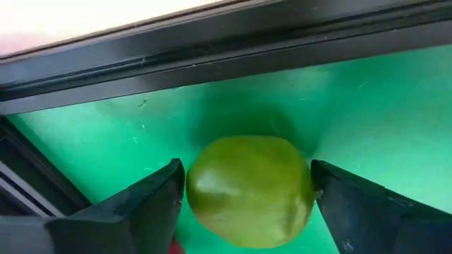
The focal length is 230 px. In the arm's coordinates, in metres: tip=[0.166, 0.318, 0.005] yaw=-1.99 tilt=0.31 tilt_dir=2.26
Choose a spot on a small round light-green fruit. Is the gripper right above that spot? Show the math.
Small round light-green fruit: pixel (248, 190)
Where the gripper would land: (249, 169)
Offset right in the picture ≈ 0.001 m
Offset up in the picture ≈ 0.008 m (measured in the arm's xy plane; from this camera angle, the point appears below the landing spot)
Picture right, in the arm's axes = (cos(yaw), sin(yaw)) = (cos(-1.99), sin(-1.99)) = (-0.407, -0.913)
Picture up, in the arm's axes = (-sin(yaw), cos(yaw)) = (0.913, -0.407)
Move = offset right × picture right + offset up × picture up = 0.001 × (-0.407, -0.913) + 0.008 × (0.913, -0.407) = (0.007, -0.004) m
Goal = tip + move = (0.166, 0.318) + (0.007, -0.004) = (0.173, 0.314) m
Length of the move = √(0.007² + (-0.004)²) = 0.008 m
Lined up (within 0.02 m)? 0.008 < 0.02, so yes
